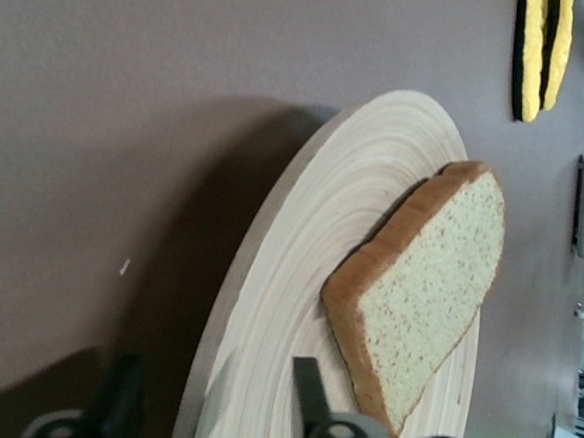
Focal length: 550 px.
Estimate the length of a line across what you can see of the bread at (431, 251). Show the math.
True size ≈ 13.9 cm
Endpoints: (351, 375), (487, 166)
Size in the image = √((487 - 351)² + (375 - 166)²) = 249 px
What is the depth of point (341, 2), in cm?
27.3
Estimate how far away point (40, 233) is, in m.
0.15
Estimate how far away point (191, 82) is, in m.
0.19
